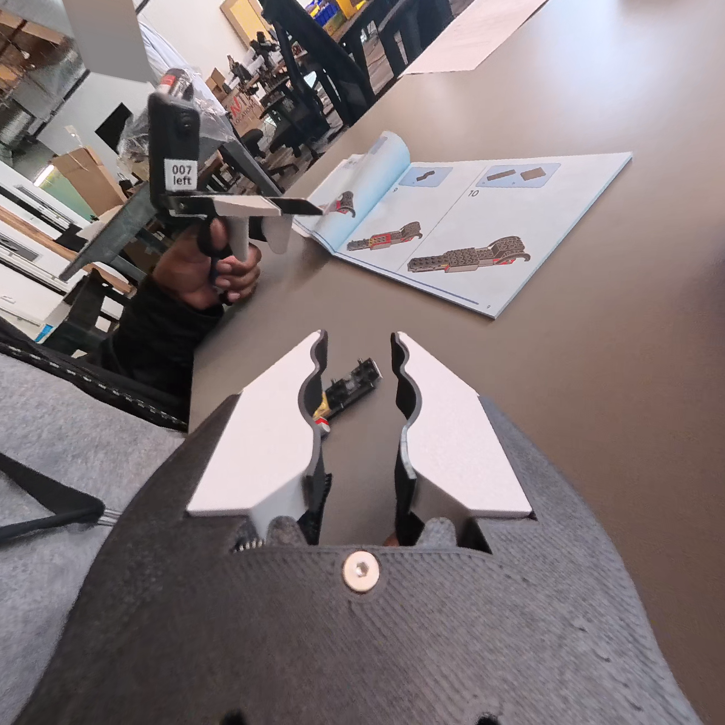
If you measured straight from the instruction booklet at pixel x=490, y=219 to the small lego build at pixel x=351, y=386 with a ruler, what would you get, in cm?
15.3 centimeters
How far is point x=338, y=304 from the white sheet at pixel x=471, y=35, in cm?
43.7 centimeters
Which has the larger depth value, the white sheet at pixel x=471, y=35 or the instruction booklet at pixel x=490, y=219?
the white sheet
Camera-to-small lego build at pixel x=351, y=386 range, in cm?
19.7 centimeters
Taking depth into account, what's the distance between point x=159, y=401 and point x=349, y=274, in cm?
26.2 centimeters
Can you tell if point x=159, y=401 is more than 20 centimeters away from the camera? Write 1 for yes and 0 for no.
1
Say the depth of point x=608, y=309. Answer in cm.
14.5 centimeters
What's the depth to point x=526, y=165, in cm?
22.3 centimeters
